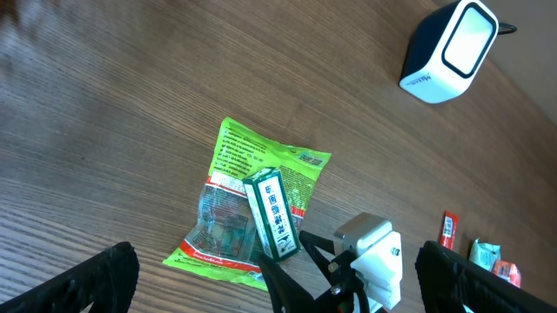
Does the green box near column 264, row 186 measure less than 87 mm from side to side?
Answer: yes
